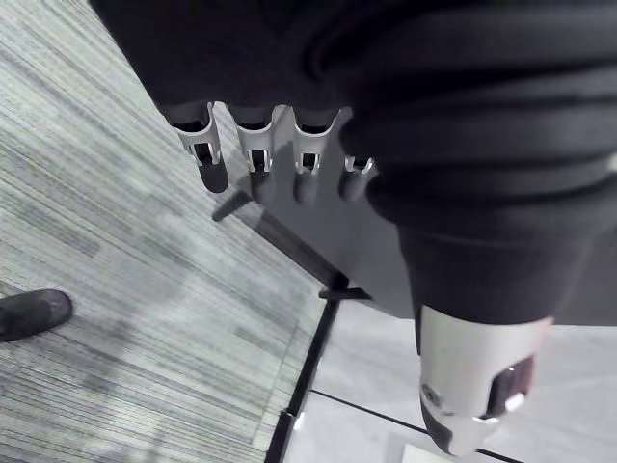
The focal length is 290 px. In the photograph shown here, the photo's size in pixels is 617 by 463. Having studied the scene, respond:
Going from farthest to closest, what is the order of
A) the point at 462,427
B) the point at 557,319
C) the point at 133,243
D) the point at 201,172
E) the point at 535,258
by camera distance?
the point at 133,243
the point at 557,319
the point at 201,172
the point at 462,427
the point at 535,258

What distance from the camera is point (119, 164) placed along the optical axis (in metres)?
0.59

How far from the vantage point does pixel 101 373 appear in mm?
532

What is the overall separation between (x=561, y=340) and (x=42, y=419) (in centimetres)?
84.9

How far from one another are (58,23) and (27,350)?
0.61 m

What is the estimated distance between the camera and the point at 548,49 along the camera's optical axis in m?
0.03

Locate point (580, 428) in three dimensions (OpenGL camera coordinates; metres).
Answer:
(0.354, -0.251, -0.383)

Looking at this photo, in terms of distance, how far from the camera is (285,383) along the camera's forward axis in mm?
778

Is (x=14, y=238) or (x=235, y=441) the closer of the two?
(x=14, y=238)

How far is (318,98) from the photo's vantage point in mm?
58

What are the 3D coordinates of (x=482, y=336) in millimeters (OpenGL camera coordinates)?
(35, -20, -61)

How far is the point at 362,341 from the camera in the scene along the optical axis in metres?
0.74

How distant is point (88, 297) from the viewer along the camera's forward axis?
53.3cm

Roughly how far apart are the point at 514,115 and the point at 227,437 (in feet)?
2.66

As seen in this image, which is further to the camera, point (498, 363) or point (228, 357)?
point (228, 357)

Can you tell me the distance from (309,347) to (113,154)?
672 mm

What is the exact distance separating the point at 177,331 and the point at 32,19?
2.161 ft

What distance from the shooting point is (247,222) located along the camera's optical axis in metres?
0.76

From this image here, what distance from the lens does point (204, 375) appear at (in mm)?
650

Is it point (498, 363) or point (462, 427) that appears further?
point (462, 427)

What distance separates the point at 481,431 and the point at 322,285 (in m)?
0.82

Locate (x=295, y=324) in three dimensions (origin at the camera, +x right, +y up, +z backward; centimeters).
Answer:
(-6.1, -23.5, -82.1)

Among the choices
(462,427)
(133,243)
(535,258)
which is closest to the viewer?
(535,258)
